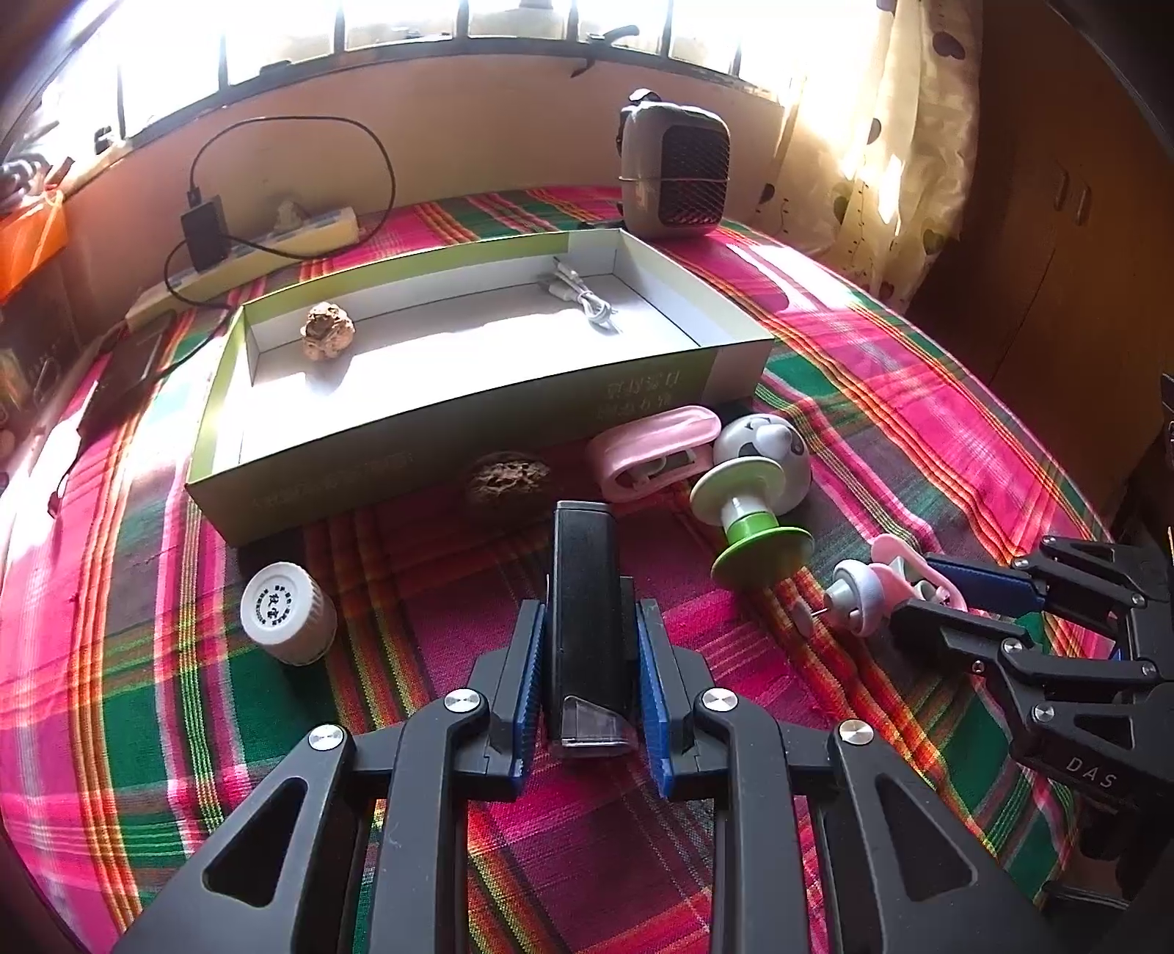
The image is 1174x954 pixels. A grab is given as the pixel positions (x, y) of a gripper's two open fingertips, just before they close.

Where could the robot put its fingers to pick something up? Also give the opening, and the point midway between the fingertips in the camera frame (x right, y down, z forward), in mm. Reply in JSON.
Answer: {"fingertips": [[713, 639], [775, 525]], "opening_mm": 52, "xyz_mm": [51, 25, 136]}

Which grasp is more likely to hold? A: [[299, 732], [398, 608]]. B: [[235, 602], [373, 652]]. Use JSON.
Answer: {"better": "B", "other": "slips"}

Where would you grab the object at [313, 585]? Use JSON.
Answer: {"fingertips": [[252, 682], [346, 569]]}

